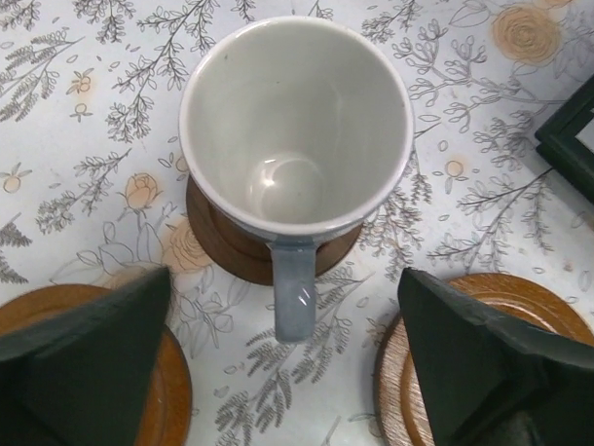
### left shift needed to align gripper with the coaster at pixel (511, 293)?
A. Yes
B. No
B.

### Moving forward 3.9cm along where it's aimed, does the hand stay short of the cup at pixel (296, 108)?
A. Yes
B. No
A.

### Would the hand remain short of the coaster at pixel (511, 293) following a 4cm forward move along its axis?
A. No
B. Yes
A.

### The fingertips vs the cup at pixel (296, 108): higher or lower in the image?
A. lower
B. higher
A.

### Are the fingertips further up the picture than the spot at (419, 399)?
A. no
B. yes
B.

